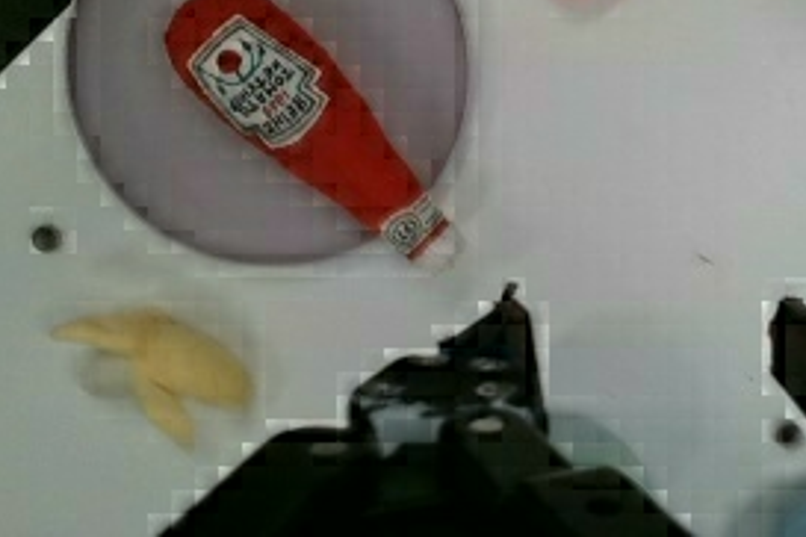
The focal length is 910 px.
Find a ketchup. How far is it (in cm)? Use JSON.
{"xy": [255, 66], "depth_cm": 50.1}
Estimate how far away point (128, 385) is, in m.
0.560
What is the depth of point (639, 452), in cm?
57.4
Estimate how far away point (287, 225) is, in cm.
55.2
